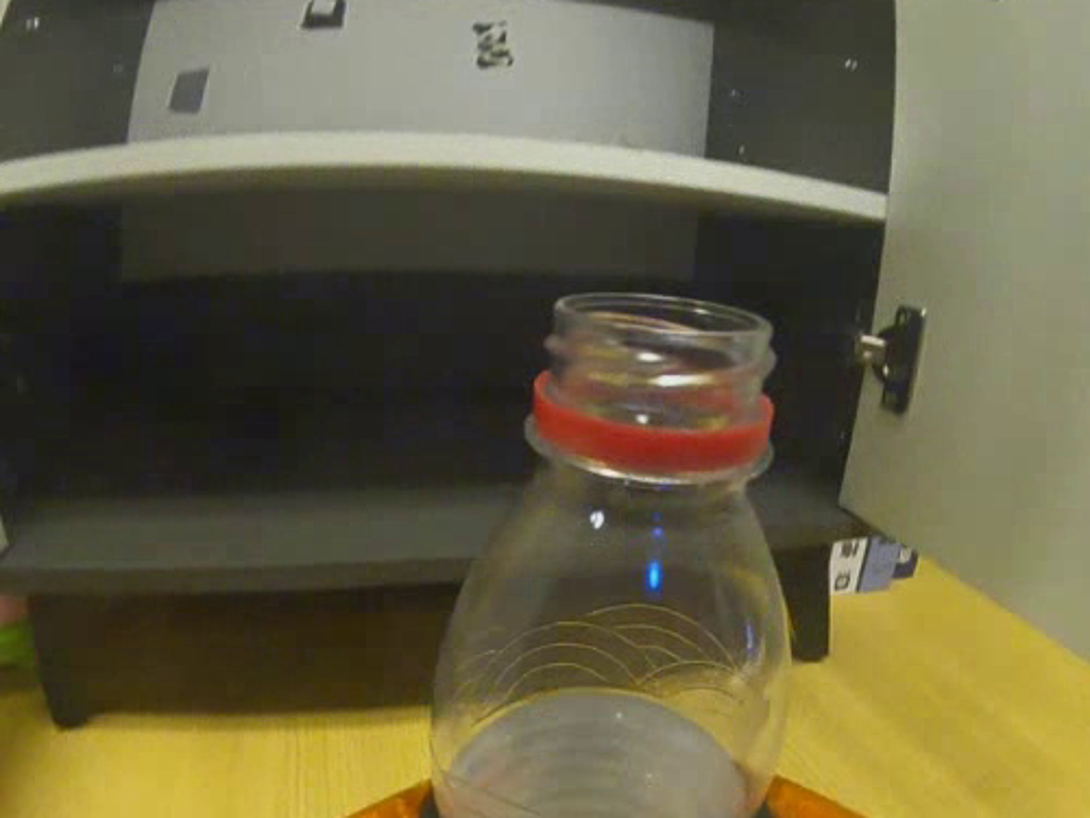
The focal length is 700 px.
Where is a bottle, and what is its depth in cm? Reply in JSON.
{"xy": [607, 703], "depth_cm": 8.8}
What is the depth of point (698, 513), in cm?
8.7
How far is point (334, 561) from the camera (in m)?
0.29
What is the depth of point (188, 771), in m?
0.28
